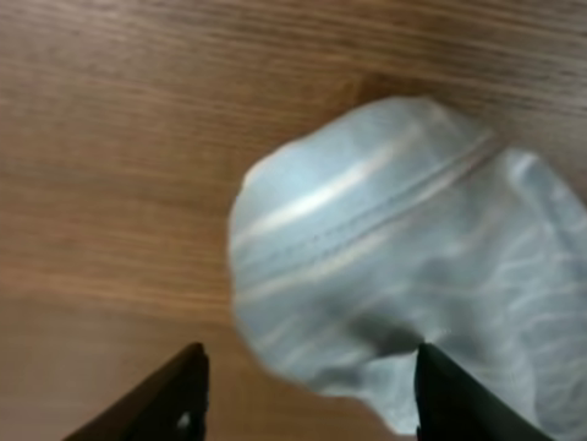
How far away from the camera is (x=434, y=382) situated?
7.5cm

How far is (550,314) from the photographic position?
11.1cm

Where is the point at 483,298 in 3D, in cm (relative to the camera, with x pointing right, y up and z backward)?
(5.4, -2.2, -11.0)

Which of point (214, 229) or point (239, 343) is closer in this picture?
point (214, 229)

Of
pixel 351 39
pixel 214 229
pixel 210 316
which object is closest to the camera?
pixel 351 39

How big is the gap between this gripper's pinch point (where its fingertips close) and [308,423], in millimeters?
119

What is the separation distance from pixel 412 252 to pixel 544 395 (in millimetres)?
67

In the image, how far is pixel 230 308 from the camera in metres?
0.149

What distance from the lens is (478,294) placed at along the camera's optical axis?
110 mm

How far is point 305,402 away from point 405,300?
3.93 inches

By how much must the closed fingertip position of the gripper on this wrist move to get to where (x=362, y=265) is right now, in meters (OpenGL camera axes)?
(0.015, 0.022, -0.013)

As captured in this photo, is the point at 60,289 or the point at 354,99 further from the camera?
the point at 60,289

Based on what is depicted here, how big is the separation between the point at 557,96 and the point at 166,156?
10.8 centimetres

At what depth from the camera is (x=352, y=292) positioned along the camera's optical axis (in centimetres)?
11.0

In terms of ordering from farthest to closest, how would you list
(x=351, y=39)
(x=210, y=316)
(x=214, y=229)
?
(x=210, y=316) → (x=214, y=229) → (x=351, y=39)

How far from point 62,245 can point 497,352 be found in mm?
138

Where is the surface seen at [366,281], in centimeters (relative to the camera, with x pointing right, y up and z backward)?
(2.0, -1.7, -10.9)

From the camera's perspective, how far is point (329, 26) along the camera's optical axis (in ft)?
0.307

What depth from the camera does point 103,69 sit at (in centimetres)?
10.1

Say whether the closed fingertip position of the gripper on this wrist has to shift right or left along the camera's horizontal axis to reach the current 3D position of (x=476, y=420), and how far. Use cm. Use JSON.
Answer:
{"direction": "right", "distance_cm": 2.3}

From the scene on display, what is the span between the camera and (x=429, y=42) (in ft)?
0.311

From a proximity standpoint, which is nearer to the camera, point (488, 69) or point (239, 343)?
point (488, 69)

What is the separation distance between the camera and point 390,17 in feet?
0.302

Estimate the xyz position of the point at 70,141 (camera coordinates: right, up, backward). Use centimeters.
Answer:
(-6.1, 2.2, -11.2)

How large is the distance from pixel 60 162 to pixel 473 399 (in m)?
0.118

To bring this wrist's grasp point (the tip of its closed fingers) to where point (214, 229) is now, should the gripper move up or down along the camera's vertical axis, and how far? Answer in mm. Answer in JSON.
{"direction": "up", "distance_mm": 31}

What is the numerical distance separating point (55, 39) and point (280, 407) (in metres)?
0.166
